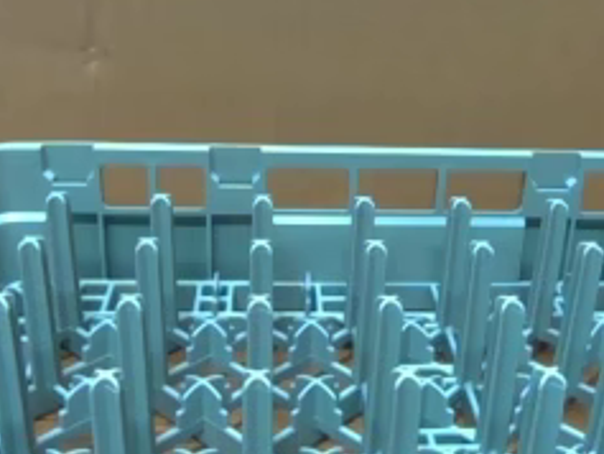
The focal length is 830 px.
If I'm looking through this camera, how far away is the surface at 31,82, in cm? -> approximately 59.2 cm
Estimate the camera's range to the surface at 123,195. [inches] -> approximately 19.4 in
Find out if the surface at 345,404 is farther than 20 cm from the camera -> yes
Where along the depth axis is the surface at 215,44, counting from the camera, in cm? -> approximately 57.7 cm
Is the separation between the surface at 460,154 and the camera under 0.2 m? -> no
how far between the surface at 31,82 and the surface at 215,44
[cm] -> approximately 13.4 cm
